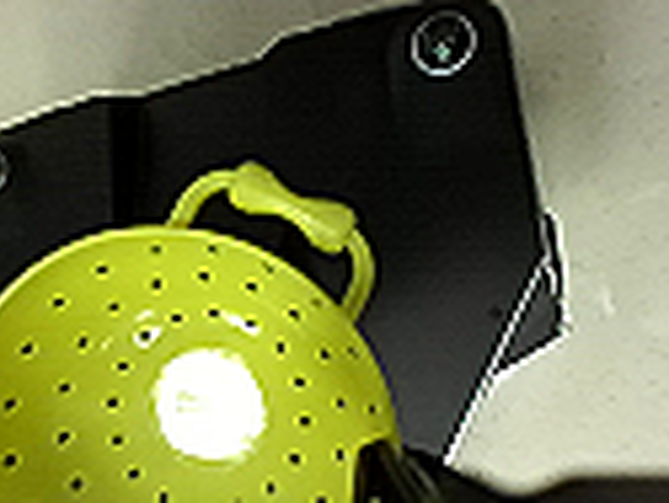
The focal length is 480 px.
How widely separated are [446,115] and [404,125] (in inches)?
1.46

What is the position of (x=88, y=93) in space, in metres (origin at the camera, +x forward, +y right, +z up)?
(0.878, -0.451, 0.291)

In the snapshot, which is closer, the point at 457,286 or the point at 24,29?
the point at 457,286

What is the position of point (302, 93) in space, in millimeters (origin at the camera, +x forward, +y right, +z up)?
(459, -30, 150)

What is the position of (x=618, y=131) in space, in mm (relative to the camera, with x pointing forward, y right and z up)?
(639, 371, 158)

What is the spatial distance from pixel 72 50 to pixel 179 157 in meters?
0.530

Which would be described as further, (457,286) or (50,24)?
(50,24)

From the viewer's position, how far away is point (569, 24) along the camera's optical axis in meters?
0.650

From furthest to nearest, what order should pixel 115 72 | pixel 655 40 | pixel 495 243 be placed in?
pixel 115 72, pixel 655 40, pixel 495 243

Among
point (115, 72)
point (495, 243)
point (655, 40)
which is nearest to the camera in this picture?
point (495, 243)

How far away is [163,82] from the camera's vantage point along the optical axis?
83.8 centimetres

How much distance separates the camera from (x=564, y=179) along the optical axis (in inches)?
25.82

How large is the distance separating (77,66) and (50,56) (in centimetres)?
6.8

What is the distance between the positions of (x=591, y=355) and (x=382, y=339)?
0.398m

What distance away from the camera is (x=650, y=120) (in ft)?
2.065

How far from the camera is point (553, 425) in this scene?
668 mm

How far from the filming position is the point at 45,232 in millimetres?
549

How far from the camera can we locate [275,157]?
45.9 cm

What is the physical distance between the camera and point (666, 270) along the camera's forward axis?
630mm

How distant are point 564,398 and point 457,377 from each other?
1.205ft

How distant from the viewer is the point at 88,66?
0.880 metres

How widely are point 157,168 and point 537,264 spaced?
1.376ft

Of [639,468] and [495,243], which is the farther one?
[639,468]
